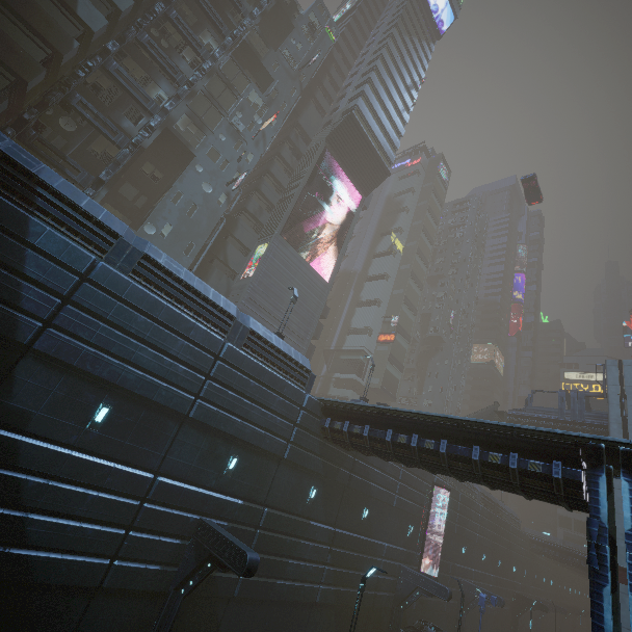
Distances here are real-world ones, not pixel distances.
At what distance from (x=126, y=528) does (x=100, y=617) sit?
8.95 feet

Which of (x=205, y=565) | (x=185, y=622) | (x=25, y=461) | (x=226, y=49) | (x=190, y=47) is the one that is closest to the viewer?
(x=25, y=461)

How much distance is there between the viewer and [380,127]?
4313cm

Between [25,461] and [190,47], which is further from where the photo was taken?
[190,47]

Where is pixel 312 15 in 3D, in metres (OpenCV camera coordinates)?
(-0.43, -37.95, 41.57)

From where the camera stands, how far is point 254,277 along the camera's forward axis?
3045cm

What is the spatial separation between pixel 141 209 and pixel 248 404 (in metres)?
22.8

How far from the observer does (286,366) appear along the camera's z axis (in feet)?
60.9

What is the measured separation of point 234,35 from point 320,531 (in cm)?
4035

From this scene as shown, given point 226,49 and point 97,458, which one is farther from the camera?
point 226,49

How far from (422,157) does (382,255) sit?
2957 cm

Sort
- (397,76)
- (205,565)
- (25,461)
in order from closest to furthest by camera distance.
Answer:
(25,461) < (205,565) < (397,76)

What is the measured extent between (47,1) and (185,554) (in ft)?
101

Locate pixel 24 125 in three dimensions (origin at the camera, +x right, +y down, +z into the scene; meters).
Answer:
(-16.94, -11.10, 19.20)

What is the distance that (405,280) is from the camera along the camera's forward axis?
6288 cm

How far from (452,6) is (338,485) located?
255 feet

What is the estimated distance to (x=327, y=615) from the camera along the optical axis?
63.0ft

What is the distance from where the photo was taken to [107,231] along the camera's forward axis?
12.8 m

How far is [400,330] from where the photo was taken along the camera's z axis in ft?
195

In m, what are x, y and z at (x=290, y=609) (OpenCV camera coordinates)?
(-1.30, 15.17, 17.33)

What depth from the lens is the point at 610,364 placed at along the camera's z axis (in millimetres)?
31786

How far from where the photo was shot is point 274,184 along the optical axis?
123 ft
